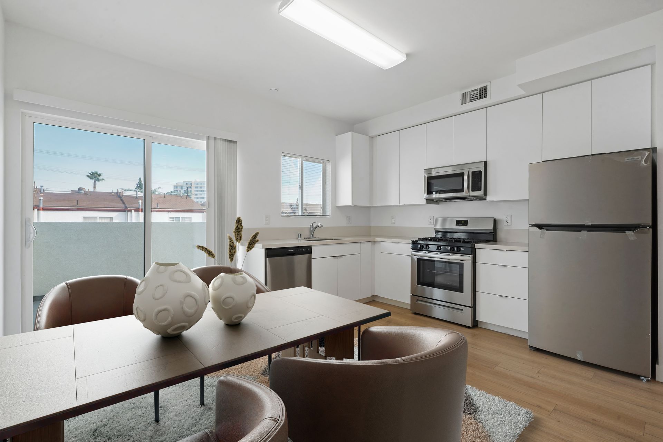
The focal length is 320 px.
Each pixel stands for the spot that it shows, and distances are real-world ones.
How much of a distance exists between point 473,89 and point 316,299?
305cm

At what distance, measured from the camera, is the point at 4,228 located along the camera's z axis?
241 centimetres

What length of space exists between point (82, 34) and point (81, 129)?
0.75 meters

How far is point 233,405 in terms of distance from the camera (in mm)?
934

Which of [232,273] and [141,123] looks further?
[141,123]

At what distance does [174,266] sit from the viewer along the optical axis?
1252mm

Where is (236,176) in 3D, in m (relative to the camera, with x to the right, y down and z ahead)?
(-1.09, -0.50, 3.64)

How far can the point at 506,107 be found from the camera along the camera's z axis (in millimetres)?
3355

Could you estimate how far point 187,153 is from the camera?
135 inches

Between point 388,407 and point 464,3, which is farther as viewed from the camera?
point 464,3

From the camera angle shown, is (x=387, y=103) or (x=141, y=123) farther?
(x=387, y=103)

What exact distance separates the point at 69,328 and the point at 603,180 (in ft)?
11.4

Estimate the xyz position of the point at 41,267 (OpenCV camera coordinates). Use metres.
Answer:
(-2.37, 0.38, 2.61)

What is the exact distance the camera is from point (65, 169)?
8.87 ft

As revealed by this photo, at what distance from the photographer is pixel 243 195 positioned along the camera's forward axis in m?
3.75

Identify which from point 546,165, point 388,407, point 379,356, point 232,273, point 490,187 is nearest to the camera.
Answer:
point 388,407

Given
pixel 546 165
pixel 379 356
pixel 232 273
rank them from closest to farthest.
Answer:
pixel 379 356, pixel 232 273, pixel 546 165

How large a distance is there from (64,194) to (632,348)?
4.61m

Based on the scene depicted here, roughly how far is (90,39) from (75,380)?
2871 millimetres

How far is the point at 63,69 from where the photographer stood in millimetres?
2611

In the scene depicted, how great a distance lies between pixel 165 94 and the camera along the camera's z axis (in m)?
3.14

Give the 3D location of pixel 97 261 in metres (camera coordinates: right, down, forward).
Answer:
(-2.09, 0.37, 2.85)

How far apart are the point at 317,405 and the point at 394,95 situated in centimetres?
361
